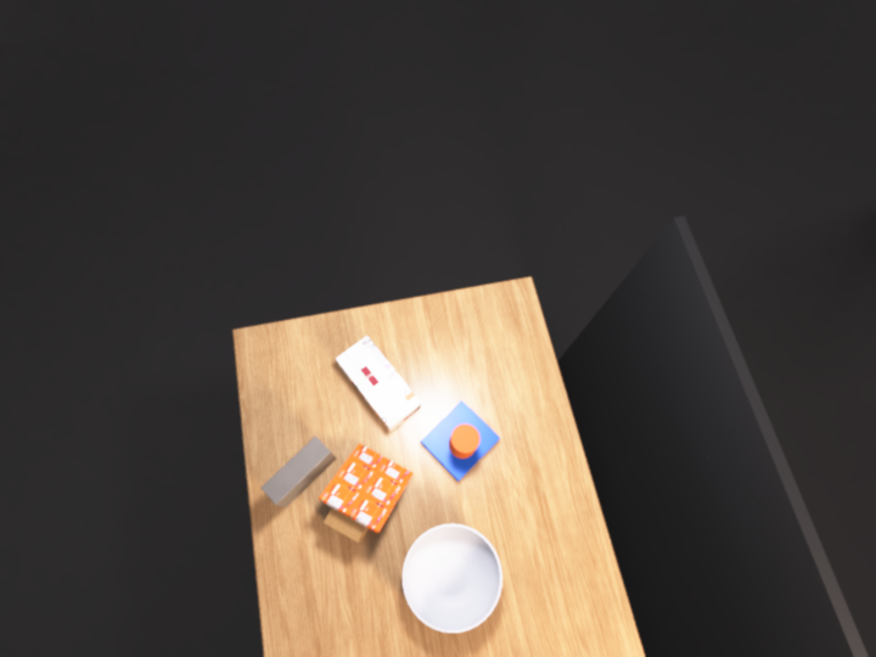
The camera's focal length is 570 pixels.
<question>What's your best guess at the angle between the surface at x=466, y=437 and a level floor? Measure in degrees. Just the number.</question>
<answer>0</answer>
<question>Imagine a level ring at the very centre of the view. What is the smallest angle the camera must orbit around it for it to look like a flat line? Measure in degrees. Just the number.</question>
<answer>69</answer>
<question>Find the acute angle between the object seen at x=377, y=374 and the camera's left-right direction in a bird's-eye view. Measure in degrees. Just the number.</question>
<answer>51</answer>
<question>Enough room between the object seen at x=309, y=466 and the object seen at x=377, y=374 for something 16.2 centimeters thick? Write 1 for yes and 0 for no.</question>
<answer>0</answer>
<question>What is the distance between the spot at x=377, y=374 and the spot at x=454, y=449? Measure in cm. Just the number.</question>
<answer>18.6</answer>
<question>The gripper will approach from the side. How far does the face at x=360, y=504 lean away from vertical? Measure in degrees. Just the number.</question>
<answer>55</answer>
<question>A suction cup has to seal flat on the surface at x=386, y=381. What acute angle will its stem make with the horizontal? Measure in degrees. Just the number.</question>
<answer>90</answer>
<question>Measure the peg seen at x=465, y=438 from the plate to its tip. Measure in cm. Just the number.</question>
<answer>6.3</answer>
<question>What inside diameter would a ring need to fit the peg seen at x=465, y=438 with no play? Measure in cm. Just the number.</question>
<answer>4.6</answer>
